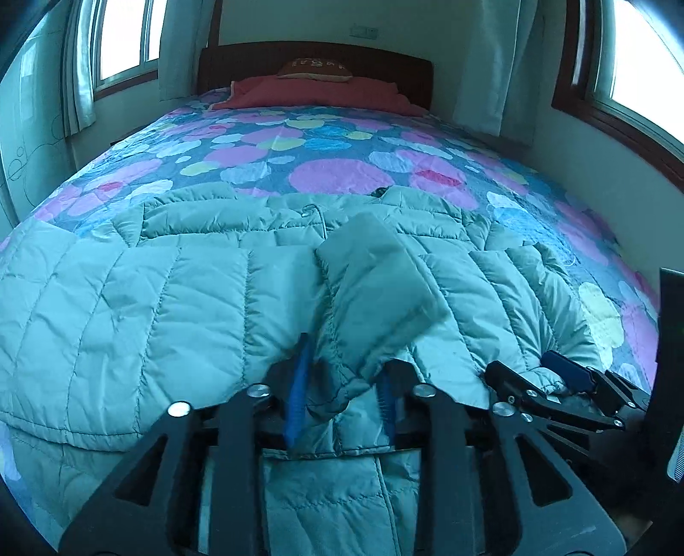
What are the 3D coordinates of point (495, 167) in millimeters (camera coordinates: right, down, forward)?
(415, -298, 584)

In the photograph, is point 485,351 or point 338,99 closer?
point 485,351

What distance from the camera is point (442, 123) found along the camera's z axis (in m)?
1.068

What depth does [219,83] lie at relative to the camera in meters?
1.131

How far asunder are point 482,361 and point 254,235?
0.197 m

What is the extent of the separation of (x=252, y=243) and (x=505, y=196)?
453 millimetres

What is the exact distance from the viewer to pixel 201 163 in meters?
0.377

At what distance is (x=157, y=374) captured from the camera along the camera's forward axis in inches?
4.32

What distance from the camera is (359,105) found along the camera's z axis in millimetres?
1000

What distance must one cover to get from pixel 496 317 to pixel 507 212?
0.905ft

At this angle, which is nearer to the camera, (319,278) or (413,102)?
(319,278)

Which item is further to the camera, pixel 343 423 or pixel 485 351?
pixel 485 351

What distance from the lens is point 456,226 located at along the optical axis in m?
0.266

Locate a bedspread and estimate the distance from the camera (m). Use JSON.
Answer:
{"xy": [342, 170], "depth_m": 0.378}

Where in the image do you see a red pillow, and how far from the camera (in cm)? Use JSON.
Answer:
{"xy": [316, 92], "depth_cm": 96.8}

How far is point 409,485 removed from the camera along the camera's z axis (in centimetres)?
9.1

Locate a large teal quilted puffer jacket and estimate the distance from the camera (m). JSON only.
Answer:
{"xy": [179, 308], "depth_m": 0.144}

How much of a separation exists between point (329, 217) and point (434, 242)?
100mm

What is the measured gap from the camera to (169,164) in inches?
14.93

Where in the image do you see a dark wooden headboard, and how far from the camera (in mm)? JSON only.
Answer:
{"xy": [317, 50], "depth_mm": 1110}

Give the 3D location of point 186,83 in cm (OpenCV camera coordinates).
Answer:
(-90.4, -111.5, 100.7)
